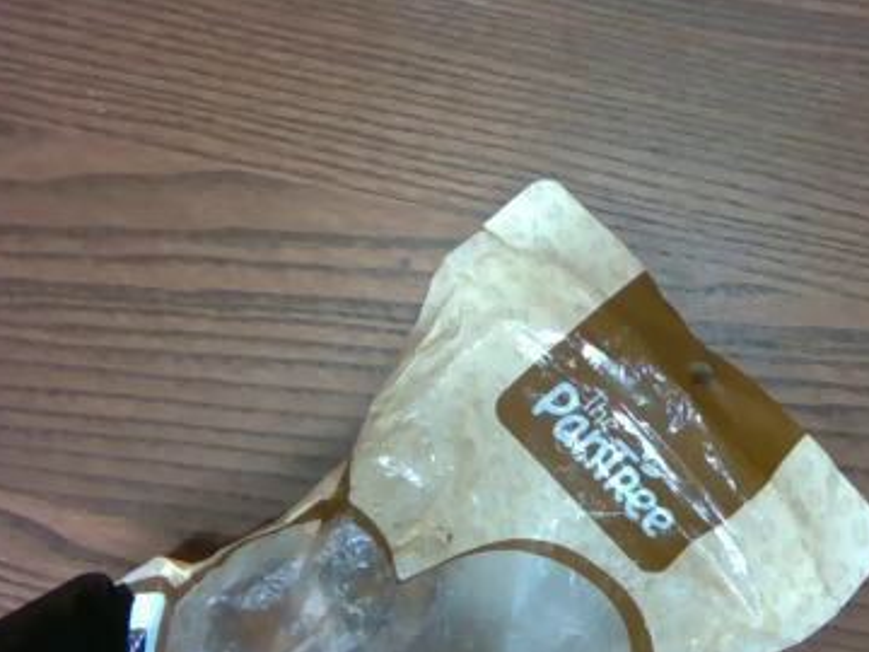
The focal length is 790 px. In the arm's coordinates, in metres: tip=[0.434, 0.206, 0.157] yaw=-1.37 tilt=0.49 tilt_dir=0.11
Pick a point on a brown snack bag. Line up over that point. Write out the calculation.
Brown snack bag: at (585, 532)
Spot straight below the gripper: (523, 480)
Gap right in the image ≈ 0.017 m
Gap up in the image ≈ -0.015 m
Image right, in the arm's axes = (cos(yaw), sin(yaw)) = (cos(-1.37), sin(-1.37)) = (0.199, -0.980)
Image up, in the arm's axes = (-sin(yaw), cos(yaw)) = (0.980, 0.199)
Move = gap right · image right + gap up · image up = 0.017 · (0.199, -0.980) + (-0.015) · (0.980, 0.199) = (-0.011, -0.020) m
Goal = tip + move = (0.434, 0.206) + (-0.011, -0.020) = (0.423, 0.186) m
Length of the move = √((-0.011)² + (-0.020)²) = 0.023 m
Lined up before moving (within 0.02 m)? 0.023 ≥ 0.02, so no
